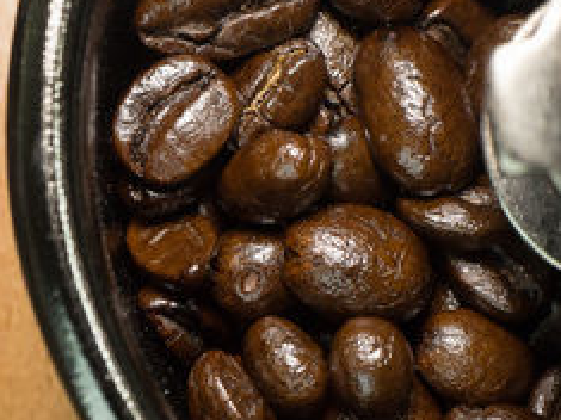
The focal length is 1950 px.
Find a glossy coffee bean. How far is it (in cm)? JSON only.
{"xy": [416, 113], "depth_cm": 13.8}
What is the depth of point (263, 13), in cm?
14.2
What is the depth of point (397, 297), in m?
0.14
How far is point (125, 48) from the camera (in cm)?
14.4
